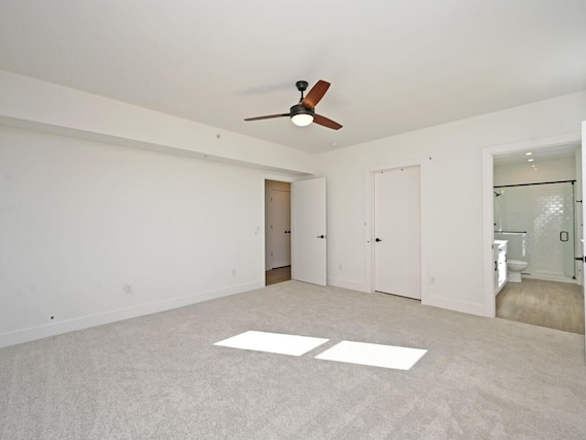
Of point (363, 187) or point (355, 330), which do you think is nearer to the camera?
point (355, 330)

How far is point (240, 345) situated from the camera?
113 inches

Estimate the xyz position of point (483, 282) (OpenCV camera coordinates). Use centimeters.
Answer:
(239, 79, 371)

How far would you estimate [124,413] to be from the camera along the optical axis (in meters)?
1.87

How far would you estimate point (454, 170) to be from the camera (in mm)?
3971

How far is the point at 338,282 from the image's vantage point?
536 cm

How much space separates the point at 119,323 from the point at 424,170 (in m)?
4.44

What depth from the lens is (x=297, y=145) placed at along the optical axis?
5.18 m

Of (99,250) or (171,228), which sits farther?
(171,228)

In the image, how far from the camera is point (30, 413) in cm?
188

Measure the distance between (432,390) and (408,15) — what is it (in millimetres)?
2534

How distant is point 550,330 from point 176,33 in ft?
14.7

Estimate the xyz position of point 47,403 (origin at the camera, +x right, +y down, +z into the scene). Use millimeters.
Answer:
(-1626, 1216, 1983)

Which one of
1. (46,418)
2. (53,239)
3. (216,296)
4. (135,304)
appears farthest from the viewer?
(216,296)

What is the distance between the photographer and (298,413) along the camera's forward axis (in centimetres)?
187

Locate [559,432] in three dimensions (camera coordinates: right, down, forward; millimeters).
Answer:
(1512, 1202, 1678)

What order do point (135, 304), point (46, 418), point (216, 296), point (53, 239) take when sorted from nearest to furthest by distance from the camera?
point (46, 418)
point (53, 239)
point (135, 304)
point (216, 296)

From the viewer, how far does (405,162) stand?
4467mm

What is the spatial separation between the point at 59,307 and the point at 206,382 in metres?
2.15

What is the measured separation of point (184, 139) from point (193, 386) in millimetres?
2887

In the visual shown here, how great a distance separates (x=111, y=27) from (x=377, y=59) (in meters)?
1.96

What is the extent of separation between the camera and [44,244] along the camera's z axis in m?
3.15

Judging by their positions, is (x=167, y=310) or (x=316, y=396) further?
(x=167, y=310)
